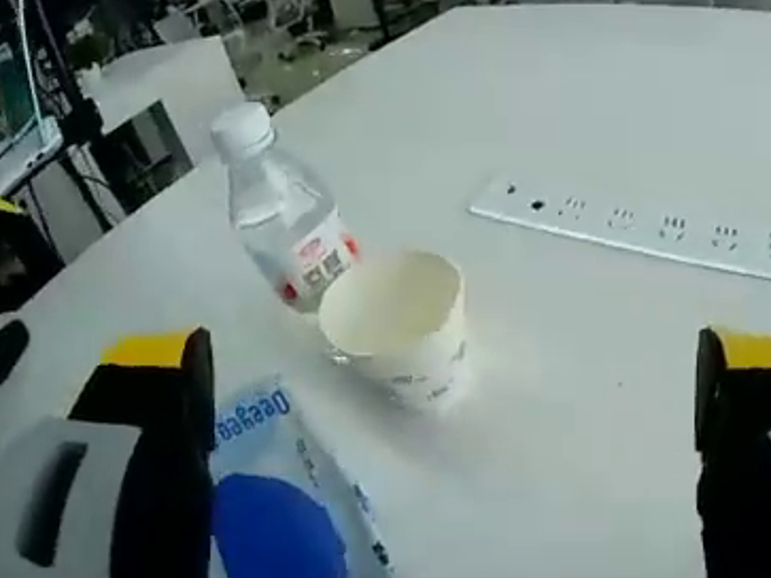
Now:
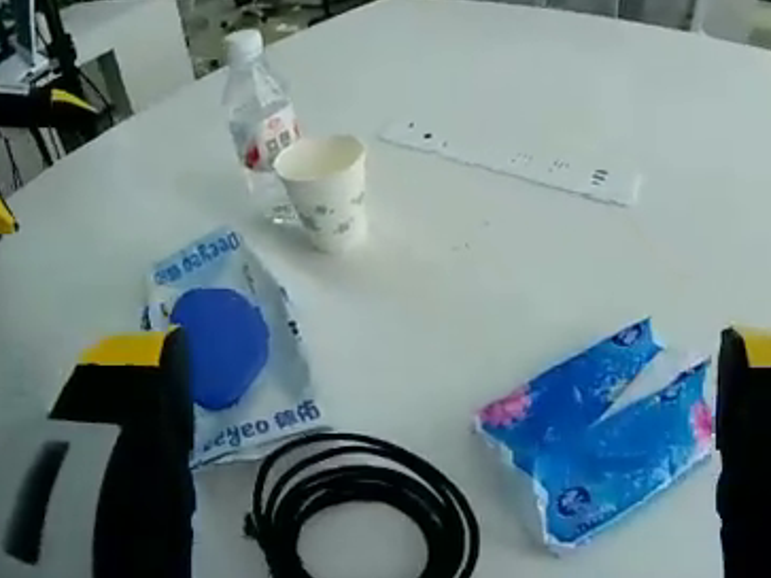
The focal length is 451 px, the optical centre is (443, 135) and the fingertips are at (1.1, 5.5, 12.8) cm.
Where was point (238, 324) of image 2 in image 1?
[298, 532]
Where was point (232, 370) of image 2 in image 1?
out of view
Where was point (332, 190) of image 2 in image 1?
[418, 357]
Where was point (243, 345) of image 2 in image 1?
[308, 566]
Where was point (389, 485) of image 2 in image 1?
out of view
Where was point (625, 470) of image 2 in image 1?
out of view
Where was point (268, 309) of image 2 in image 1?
[339, 514]
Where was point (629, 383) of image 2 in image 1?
out of view
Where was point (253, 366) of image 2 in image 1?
out of view
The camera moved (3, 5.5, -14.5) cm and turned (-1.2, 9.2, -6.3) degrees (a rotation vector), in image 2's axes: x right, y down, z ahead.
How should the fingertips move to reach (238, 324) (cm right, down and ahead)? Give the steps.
Match in image 1: (298, 532)
Lens distortion: too large to triangulate
Estimated depth ≈ 29.0 cm
Right of the camera ≈ -15.3 cm
Down from the camera ≈ 14.1 cm
From the fingertips = (right, down, depth) − fingertips = (-15.3, 14.1, 29.0) − (1.1, 5.5, 12.8) = (-16.4, 8.6, 16.2) cm
If I closed now, would that point be between the fingertips? no
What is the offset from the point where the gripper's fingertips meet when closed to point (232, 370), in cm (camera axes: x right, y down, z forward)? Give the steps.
Match in image 1: out of view, so can't triangulate
Estimated depth ≈ 25.6 cm
Right of the camera ≈ -14.6 cm
Down from the camera ≈ 16.3 cm
From the fingertips = (right, down, depth) − fingertips = (-14.6, 16.3, 25.6) − (1.1, 5.5, 12.8) = (-15.7, 10.8, 12.8) cm
If I closed now, would that point be between the fingertips? no
